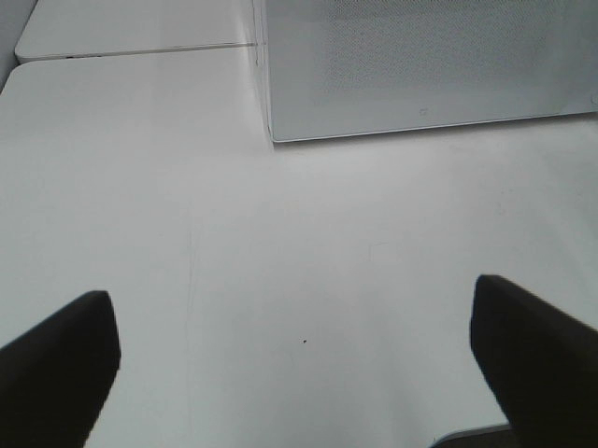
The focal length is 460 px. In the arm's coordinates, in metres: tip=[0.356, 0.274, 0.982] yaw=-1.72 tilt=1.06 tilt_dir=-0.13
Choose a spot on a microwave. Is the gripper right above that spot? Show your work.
Microwave: pixel (349, 67)
Spot straight below the gripper: below the picture
Gap right in the picture ≈ 0.052 m
Gap up in the picture ≈ 0.351 m
Picture right, in the arm's axes = (cos(yaw), sin(yaw)) = (cos(-1.72), sin(-1.72)) = (-0.149, -0.989)
Picture up, in the arm's axes = (-sin(yaw), cos(yaw)) = (0.989, -0.149)
Move = gap right × picture right + gap up × picture up = 0.052 × (-0.149, -0.989) + 0.351 × (0.989, -0.149) = (0.339, -0.104) m
Goal = tip + move = (0.356, 0.274) + (0.339, -0.104) = (0.695, 0.170) m
Length of the move = √(0.339² + (-0.104)²) = 0.355 m
Lined up (within 0.02 m)? 0.355 ≥ 0.02, so no
